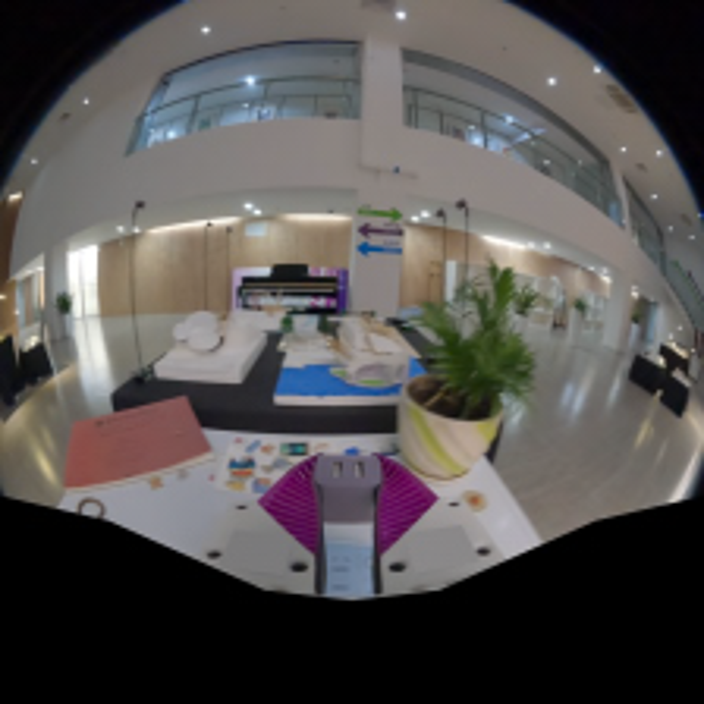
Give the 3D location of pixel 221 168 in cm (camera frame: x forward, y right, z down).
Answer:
(275.2, -175.8, -245.8)

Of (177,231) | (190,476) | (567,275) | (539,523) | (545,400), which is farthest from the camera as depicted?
(567,275)

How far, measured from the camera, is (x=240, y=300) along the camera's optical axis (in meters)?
3.602

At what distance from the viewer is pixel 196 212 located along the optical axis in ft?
12.305

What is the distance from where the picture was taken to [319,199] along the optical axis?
3.640 meters

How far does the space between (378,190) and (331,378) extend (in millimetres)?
3156

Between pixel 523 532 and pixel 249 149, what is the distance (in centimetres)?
414.7

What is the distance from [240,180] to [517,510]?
397.0 cm

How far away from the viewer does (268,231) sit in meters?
4.941

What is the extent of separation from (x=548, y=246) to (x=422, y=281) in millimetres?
3008

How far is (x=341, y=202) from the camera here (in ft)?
12.351

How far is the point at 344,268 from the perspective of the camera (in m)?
5.200

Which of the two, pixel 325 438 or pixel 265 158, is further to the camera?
pixel 265 158

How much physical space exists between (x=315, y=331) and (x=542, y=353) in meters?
4.573

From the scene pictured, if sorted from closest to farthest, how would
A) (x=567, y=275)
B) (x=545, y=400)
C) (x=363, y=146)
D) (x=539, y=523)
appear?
(x=539, y=523) → (x=545, y=400) → (x=363, y=146) → (x=567, y=275)

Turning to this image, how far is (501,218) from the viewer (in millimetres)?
3516

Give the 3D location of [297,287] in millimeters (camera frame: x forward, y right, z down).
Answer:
(3638, -755, -865)

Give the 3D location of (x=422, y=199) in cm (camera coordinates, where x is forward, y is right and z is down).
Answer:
(329.1, 96.9, -208.5)

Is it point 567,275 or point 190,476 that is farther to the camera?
point 567,275

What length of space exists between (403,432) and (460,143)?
4233 mm

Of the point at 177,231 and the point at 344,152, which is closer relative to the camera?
the point at 344,152

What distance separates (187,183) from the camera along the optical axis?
9.044 ft

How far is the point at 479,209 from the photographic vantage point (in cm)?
324.6
